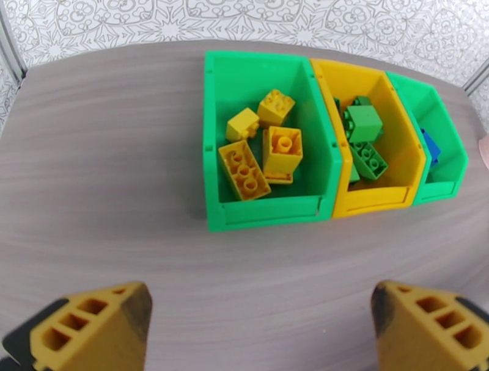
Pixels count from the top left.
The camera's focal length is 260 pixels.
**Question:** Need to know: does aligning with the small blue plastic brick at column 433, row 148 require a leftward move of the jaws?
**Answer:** no

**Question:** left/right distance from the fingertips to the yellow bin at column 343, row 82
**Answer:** right 115 millimeters

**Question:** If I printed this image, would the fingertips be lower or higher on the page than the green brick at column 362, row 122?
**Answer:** lower

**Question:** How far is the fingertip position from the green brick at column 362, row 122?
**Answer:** 242 millimeters

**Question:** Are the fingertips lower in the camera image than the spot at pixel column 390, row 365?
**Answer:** no

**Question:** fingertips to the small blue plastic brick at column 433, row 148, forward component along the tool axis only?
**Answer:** 214 millimeters

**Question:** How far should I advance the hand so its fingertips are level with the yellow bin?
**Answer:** 269 millimeters

